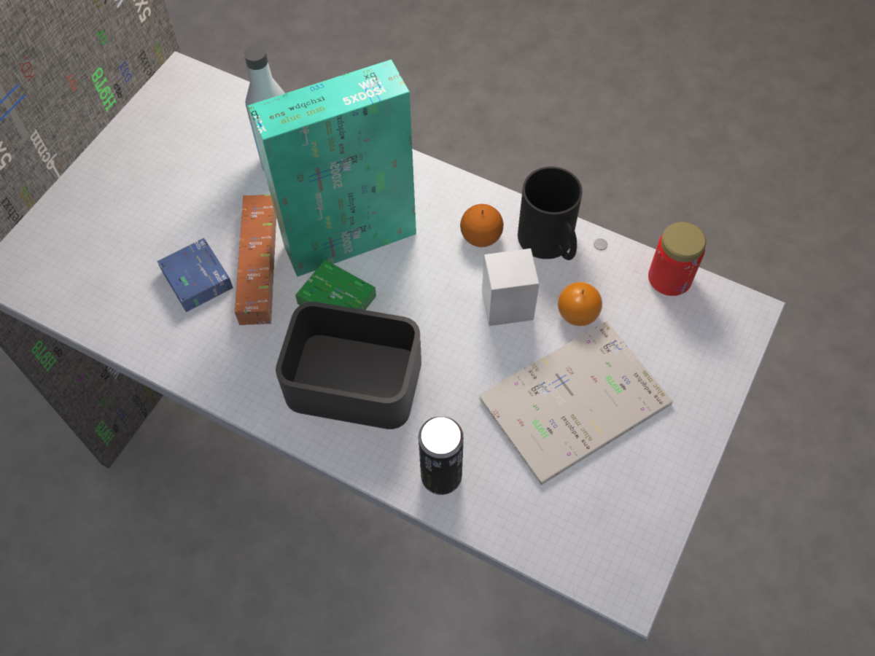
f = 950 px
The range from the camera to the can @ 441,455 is 1.10 meters.
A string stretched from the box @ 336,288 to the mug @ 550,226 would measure 0.31 meters.
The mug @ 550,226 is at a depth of 1.32 meters.
